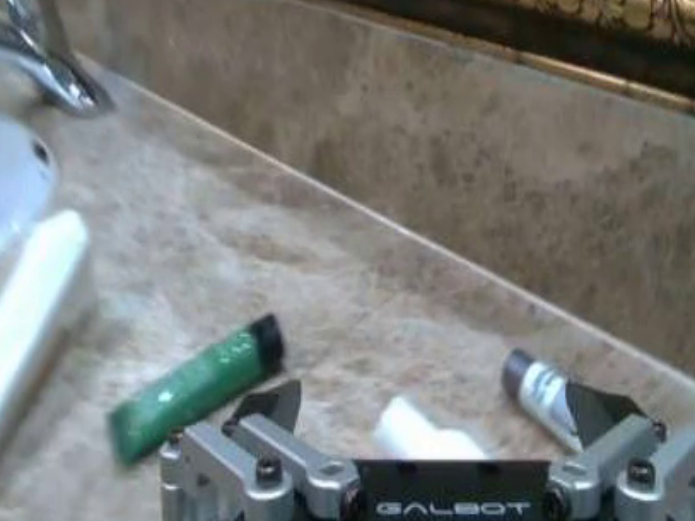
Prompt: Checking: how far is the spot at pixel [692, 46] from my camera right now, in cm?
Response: 26.5

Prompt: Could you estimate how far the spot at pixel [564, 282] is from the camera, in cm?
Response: 36.5

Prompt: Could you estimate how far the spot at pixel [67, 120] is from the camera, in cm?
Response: 65.9

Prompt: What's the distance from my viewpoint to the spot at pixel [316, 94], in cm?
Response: 48.5

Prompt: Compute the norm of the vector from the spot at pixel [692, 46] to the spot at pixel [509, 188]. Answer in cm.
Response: 13.5

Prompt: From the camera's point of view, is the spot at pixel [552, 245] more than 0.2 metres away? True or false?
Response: true

